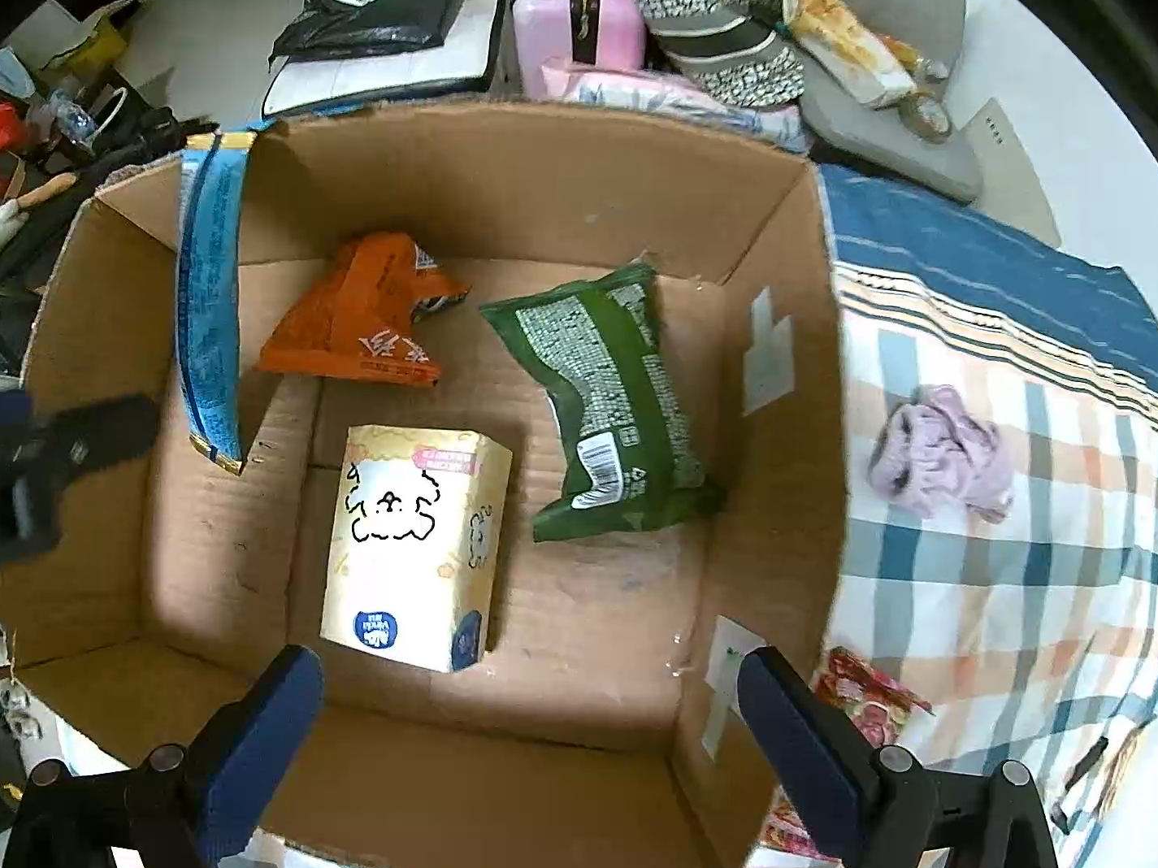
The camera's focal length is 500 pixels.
Reading across the image the way English is read, which one comes later, the cream tissue pack or the red patterned packet at column 866, row 695?
A: the red patterned packet B: the cream tissue pack
-> A
If a scanner moves across this frame right to left, which of the green packet at column 614, row 410 or the cream tissue pack gets scanned earlier?
A: the green packet B: the cream tissue pack
-> A
To move the long blue packet at column 208, row 305 off the picture by the shortest route, should it be slid right or left?
A: right B: left
-> B
